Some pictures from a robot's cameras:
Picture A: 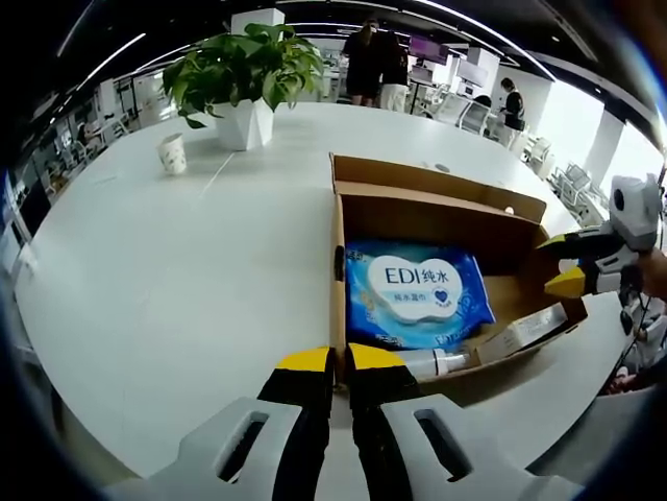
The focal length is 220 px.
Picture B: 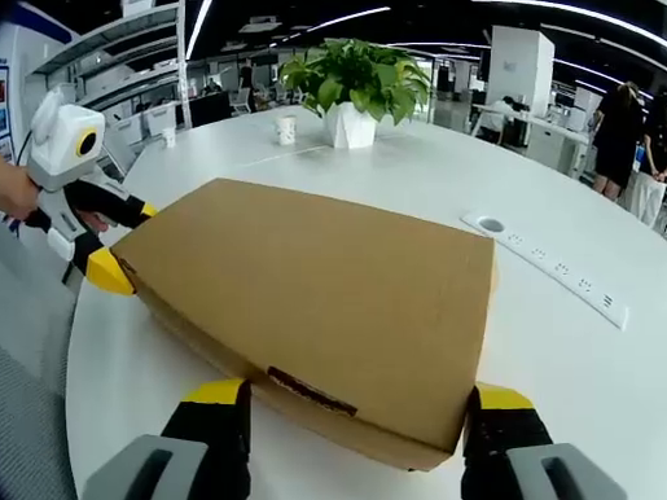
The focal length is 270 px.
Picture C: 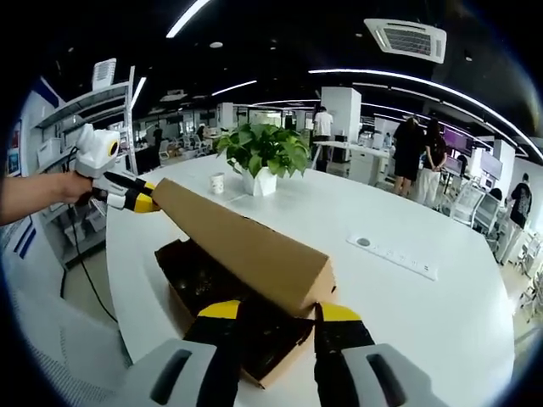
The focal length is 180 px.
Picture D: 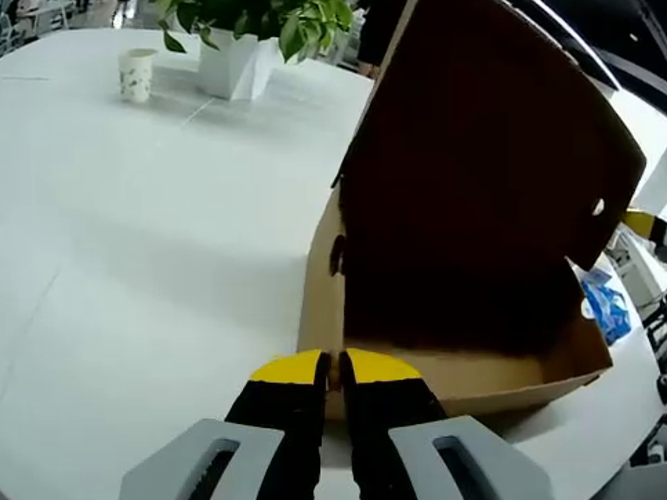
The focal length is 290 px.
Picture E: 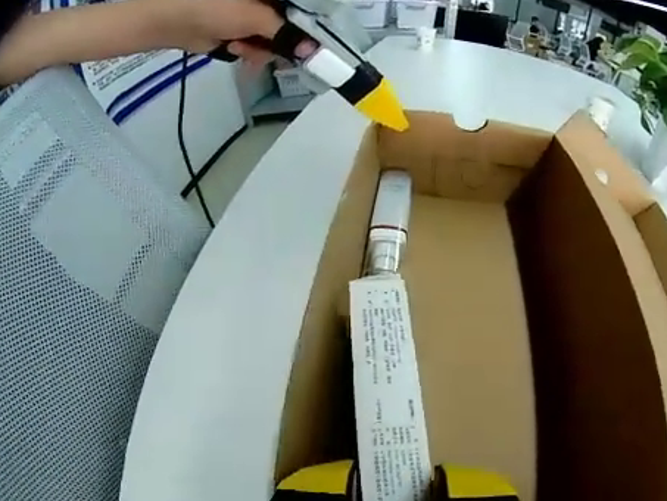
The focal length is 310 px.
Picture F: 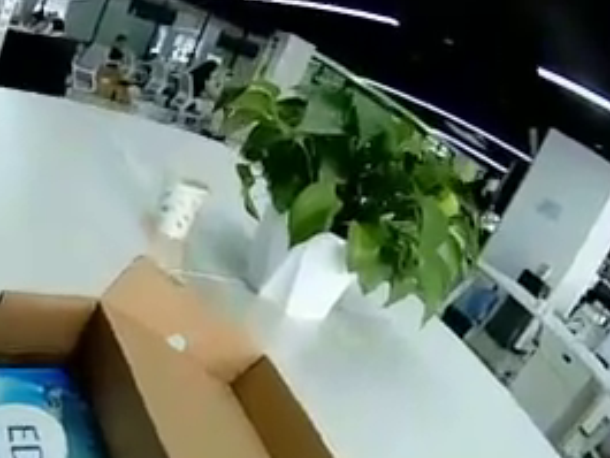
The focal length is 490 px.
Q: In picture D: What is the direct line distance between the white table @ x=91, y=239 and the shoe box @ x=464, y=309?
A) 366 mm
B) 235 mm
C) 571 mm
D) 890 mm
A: A)
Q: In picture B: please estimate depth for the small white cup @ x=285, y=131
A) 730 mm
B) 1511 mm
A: A)
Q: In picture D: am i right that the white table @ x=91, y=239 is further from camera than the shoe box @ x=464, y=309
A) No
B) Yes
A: A)
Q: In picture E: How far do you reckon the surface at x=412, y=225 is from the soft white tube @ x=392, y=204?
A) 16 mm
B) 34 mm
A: B)
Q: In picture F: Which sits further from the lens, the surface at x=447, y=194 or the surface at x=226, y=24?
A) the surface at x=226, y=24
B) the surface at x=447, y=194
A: A)
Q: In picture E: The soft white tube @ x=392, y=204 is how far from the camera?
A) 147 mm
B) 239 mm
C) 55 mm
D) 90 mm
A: B)
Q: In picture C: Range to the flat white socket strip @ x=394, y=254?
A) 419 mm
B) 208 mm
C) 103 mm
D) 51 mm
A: A)
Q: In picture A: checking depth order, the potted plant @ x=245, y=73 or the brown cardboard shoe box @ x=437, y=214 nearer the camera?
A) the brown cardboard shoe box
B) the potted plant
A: A)
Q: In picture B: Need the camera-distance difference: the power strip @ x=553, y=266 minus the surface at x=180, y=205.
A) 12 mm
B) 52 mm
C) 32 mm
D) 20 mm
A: B)
